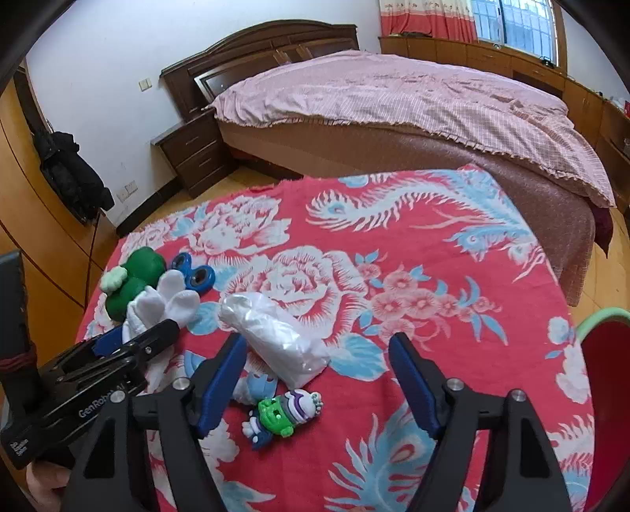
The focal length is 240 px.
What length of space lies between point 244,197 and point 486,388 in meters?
0.30

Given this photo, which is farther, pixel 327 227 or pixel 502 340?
pixel 327 227

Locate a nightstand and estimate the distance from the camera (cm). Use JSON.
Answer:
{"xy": [193, 153], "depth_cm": 128.4}

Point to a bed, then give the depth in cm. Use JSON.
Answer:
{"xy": [394, 102], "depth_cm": 56.4}

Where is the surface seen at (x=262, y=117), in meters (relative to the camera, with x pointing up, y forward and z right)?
(0.729, 0.935, -0.251)

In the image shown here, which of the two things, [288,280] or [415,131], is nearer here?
[288,280]

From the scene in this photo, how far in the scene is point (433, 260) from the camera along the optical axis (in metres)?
0.17

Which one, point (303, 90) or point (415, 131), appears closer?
point (415, 131)

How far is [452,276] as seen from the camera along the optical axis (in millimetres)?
156

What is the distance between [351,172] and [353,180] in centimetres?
58.6

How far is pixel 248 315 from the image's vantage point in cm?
14.0

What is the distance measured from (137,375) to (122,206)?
6.464 feet

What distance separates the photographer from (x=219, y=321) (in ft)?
0.58

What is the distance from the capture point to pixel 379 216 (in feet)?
0.68

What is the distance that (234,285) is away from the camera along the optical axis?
196 millimetres

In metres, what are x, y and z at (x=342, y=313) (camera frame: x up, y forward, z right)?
(-0.026, 0.160, 0.018)

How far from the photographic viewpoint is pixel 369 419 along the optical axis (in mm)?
116

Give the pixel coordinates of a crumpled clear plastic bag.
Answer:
(276,335)

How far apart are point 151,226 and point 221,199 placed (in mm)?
136

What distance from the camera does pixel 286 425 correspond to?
0.11m
